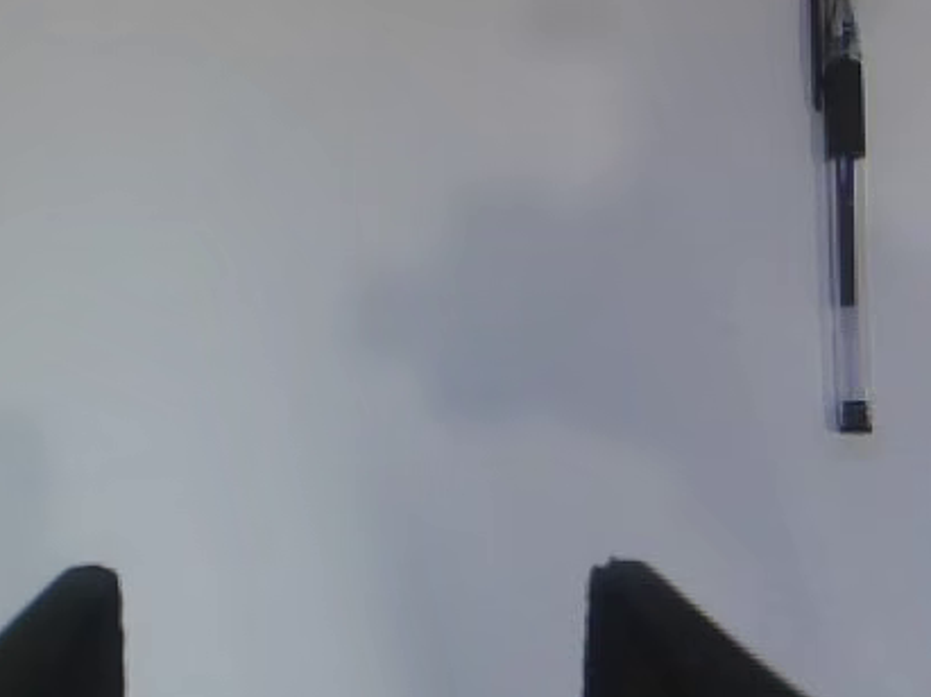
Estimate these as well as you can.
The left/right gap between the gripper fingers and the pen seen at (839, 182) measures 14.6 cm right.
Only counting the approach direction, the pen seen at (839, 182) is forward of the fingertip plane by 22.9 cm.
